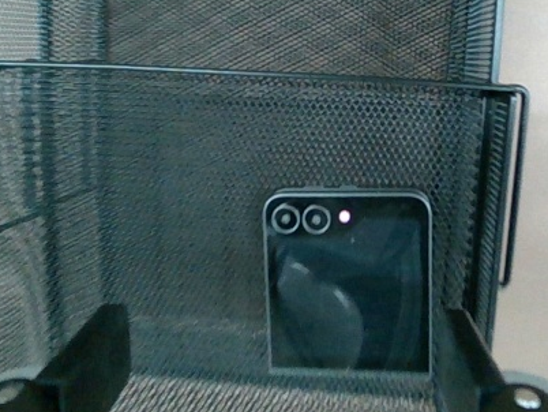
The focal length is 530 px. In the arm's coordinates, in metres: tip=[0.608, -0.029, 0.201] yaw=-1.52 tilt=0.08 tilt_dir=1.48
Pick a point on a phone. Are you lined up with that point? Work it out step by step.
Phone: at (349, 250)
Spot straight below the gripper: (308, 253)
Error right in the image ≈ 0.018 m
Error up in the image ≈ 0.002 m
Image right, in the arm's axes = (cos(yaw), sin(yaw)) = (cos(-1.52), sin(-1.52)) = (0.051, -0.999)
Image up, in the arm's axes = (-sin(yaw), cos(yaw)) = (0.999, 0.051)
Move = error right * image right + error up * image up = 0.018 * (0.051, -0.999) + 0.002 * (0.999, 0.051) = (0.003, -0.018) m
Goal = tip + move = (0.608, -0.029) + (0.003, -0.018) = (0.611, -0.047) m
Length of the move = sqrt(0.003^2 + (-0.018)^2) = 0.018 m
Lined up (within 0.02 m)? 0.018 < 0.02, so yes
